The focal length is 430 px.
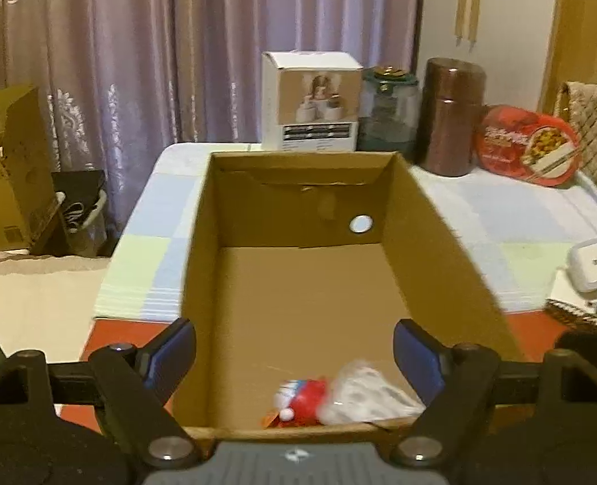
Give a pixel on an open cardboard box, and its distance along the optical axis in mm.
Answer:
[439, 270], 366 mm

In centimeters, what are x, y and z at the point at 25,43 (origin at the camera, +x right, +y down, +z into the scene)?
(-106.0, -75.7, 127.6)

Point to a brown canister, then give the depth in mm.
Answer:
(453, 121), 665 mm

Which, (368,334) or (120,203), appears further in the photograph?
(120,203)

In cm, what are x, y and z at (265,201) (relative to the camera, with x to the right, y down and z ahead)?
(-3.8, -4.7, 48.9)

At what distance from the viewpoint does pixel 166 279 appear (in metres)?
0.471

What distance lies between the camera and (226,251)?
513mm

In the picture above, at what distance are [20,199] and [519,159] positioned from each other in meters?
1.154

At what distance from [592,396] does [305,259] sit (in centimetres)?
44.0

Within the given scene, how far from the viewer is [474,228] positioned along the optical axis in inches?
22.91

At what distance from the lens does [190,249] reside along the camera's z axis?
0.316 meters

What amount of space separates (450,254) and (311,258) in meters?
0.201

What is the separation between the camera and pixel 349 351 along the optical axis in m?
0.400

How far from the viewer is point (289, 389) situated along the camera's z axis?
1.034ft

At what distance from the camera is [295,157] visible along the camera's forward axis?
459mm

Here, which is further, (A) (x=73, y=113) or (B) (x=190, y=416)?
(A) (x=73, y=113)

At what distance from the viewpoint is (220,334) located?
40.9 cm

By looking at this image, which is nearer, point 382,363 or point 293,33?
point 382,363

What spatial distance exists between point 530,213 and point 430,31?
37.59 inches

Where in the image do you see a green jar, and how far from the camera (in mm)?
(387,110), 641 mm

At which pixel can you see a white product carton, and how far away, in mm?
(310, 101), 611 mm

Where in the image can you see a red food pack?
(527,144)
